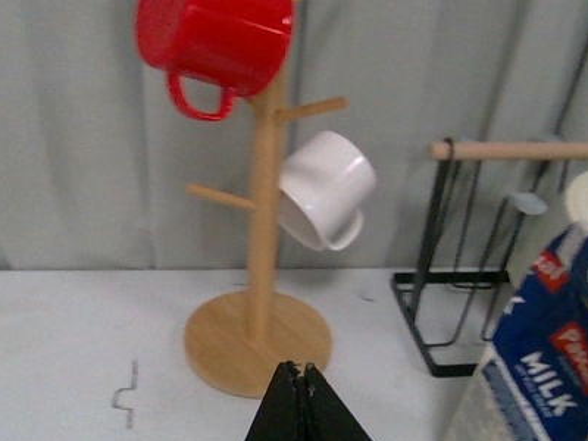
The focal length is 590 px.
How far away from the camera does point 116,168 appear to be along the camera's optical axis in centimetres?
49.9

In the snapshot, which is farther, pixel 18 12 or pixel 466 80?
pixel 466 80

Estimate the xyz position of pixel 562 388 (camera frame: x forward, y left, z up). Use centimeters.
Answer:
(31.7, -13.9, -8.8)

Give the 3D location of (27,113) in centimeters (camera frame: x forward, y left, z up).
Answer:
(45.3, 21.3, 8.6)

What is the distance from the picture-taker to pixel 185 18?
307 mm

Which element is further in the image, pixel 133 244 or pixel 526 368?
pixel 133 244

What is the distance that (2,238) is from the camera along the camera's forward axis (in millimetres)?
531

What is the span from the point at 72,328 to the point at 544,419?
37.6 centimetres

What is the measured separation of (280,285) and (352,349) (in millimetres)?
104

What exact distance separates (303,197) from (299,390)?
1.129 ft

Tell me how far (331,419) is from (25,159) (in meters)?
0.47

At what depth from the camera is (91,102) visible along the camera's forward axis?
18.15 inches

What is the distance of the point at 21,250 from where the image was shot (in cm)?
54.5

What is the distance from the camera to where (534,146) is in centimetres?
46.5

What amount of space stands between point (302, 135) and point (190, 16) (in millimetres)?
204

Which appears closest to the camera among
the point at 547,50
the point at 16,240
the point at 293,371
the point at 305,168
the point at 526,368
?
the point at 293,371

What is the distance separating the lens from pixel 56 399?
432mm

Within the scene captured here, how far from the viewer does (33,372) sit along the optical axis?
1.486ft

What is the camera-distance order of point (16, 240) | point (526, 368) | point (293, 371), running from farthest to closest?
1. point (16, 240)
2. point (526, 368)
3. point (293, 371)

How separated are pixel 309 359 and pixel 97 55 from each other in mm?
292

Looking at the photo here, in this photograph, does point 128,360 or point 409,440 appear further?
point 128,360

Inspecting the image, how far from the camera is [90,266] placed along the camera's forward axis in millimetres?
570

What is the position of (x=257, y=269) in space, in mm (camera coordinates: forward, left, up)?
(451, 28, -38)
